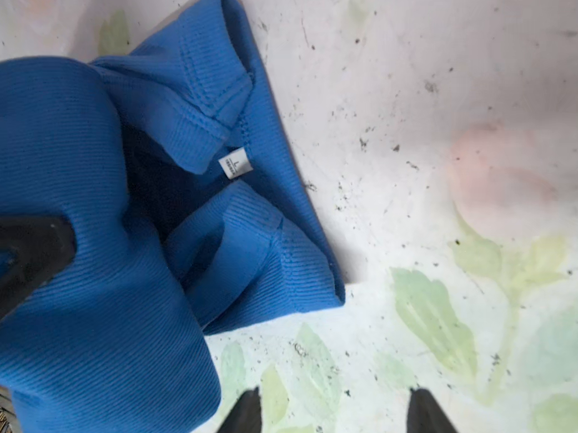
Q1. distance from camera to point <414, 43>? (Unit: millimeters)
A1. 126 millimeters.

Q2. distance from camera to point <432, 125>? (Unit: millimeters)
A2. 131 millimeters.

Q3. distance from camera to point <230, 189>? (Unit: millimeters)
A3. 180 millimeters.

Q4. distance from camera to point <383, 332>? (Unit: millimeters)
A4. 176 millimeters.

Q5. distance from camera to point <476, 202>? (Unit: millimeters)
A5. 130 millimeters.

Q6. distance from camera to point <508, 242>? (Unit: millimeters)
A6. 128 millimeters.

